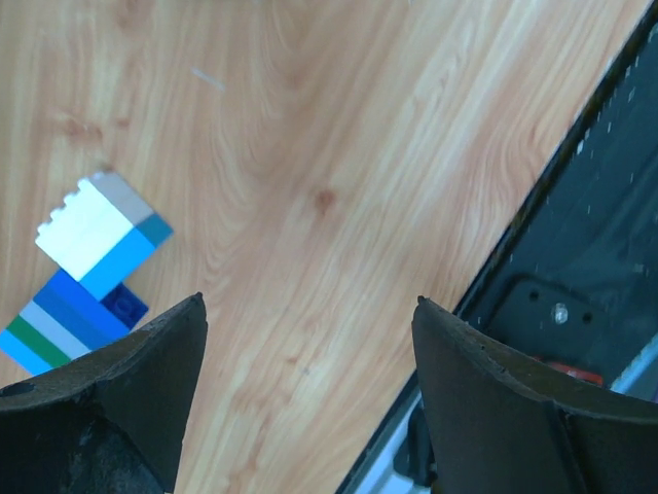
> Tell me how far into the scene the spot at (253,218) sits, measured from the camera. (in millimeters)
Around 305 millimeters
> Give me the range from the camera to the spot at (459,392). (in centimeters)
Around 10.2 centimeters
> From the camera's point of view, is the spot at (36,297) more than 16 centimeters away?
Yes
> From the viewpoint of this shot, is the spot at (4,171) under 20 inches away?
Yes
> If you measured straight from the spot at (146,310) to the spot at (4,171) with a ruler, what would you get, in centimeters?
Around 14.0 centimeters
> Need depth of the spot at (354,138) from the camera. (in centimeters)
Around 28.0 centimeters
